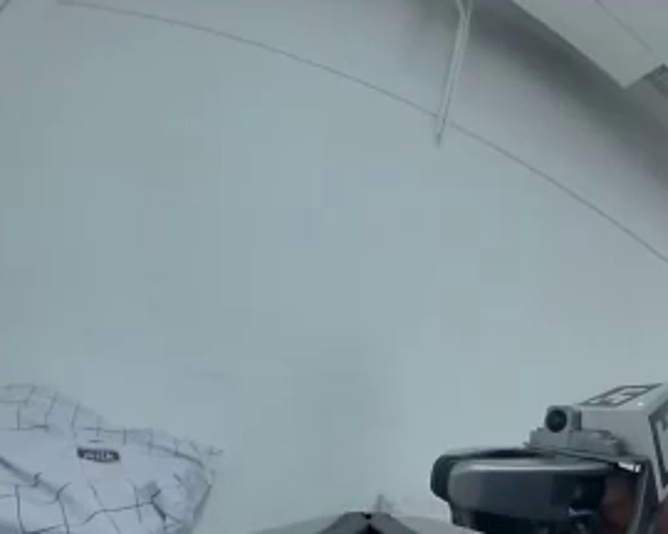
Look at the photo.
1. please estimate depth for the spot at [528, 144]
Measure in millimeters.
1504 mm
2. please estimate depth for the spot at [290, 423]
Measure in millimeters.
1059 mm
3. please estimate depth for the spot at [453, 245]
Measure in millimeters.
1310 mm
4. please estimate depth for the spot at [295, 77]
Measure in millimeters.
1353 mm
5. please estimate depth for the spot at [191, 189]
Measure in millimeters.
1174 mm
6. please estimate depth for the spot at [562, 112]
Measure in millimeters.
1612 mm
